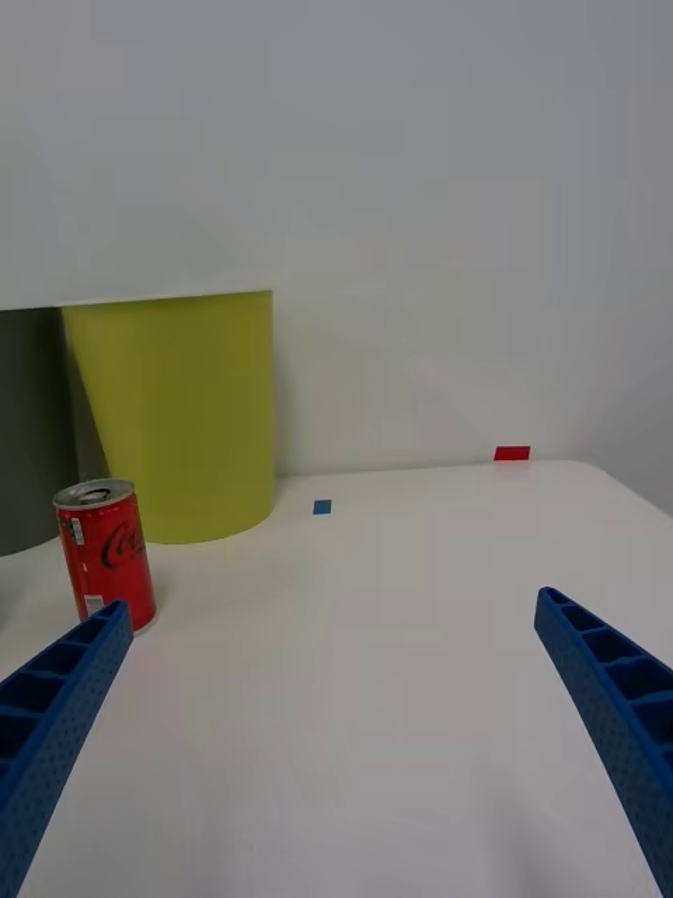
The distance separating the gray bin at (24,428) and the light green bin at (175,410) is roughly 15.4 centimeters.
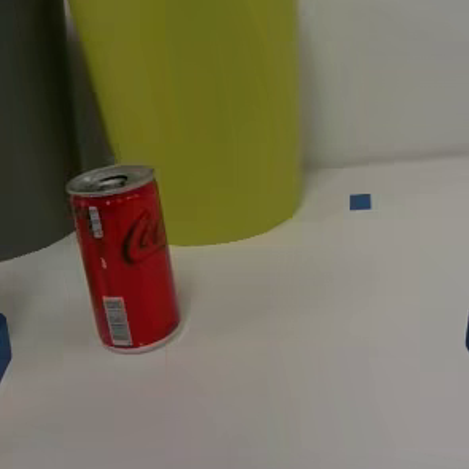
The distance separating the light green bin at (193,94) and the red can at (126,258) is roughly 16.0 centimeters.
